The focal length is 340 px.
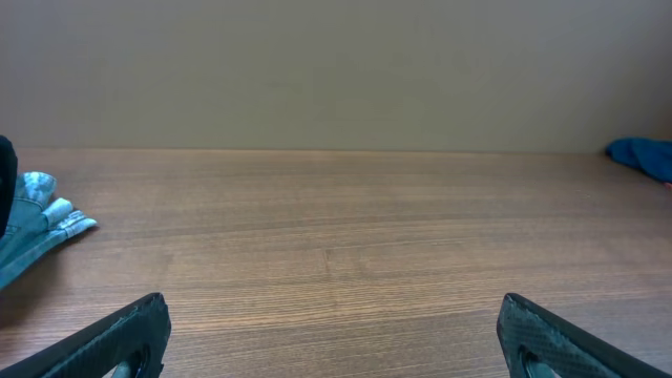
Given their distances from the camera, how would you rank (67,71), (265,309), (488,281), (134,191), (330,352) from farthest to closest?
(67,71) → (134,191) → (488,281) → (265,309) → (330,352)

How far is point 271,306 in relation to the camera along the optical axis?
1.020 ft

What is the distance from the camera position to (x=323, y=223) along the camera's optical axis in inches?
17.03

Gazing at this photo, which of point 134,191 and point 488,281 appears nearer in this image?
point 488,281

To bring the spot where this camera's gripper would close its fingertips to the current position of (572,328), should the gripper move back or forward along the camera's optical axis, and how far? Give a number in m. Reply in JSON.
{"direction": "back", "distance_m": 0.024}

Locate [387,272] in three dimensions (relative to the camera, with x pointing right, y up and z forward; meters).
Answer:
(0.055, -0.088, 0.364)

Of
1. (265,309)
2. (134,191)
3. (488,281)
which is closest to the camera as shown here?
(265,309)

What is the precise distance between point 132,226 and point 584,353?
43.4cm

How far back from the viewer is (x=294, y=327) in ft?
0.965

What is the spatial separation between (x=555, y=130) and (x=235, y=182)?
64.2cm

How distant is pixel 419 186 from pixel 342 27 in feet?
0.902

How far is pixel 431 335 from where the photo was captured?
29.9 centimetres

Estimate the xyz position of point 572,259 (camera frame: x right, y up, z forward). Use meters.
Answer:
(0.288, -0.085, 0.412)

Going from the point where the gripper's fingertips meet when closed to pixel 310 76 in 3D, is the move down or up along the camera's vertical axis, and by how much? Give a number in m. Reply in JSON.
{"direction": "up", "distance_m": 0.221}

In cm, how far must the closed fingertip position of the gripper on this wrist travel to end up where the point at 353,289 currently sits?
25.2

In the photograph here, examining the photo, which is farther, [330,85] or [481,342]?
[330,85]

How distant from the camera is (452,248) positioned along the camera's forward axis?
1.347 ft

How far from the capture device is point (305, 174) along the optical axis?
21.20 inches

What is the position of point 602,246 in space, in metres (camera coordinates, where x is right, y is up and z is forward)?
(0.348, -0.074, 0.443)

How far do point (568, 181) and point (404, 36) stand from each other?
392 millimetres

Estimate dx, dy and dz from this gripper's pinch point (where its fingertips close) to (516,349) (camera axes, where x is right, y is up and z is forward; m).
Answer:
(0.047, -0.007, -0.009)

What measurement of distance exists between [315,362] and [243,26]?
1.523ft

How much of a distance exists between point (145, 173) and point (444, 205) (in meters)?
0.441

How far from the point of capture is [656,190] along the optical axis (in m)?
0.610

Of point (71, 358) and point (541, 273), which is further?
point (541, 273)

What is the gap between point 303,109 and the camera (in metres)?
0.586

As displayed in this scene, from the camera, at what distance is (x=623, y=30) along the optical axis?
1.992 ft
